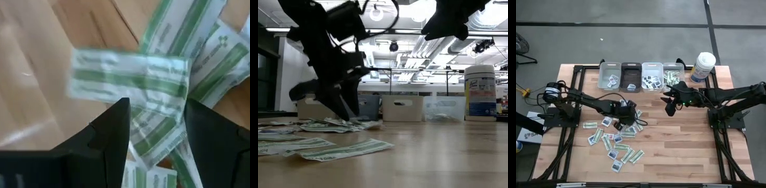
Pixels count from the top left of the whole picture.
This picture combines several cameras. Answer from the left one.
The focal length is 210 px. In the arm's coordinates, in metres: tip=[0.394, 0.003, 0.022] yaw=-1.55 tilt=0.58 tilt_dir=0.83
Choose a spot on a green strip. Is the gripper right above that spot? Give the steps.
Green strip: at (128, 78)
Where the gripper would land: (168, 107)
Gap right in the picture ≈ -0.025 m
Gap up in the picture ≈ 0.017 m
Picture right, in the arm's axes = (cos(yaw), sin(yaw)) = (cos(-1.55), sin(-1.55)) = (0.021, -1.000)
Picture up, in the arm's axes = (-sin(yaw), cos(yaw)) = (1.000, 0.021)
Move = gap right × picture right + gap up × picture up = -0.025 × (0.021, -1.000) + 0.017 × (1.000, 0.021) = (0.016, 0.025) m
New position = tip + move = (0.394, 0.003) + (0.016, 0.025) = (0.410, 0.028) m
Length of the move = √(0.016² + 0.025²) = 0.030 m
Lined up (within 0.02 m)? 0.030 ≥ 0.02, so no
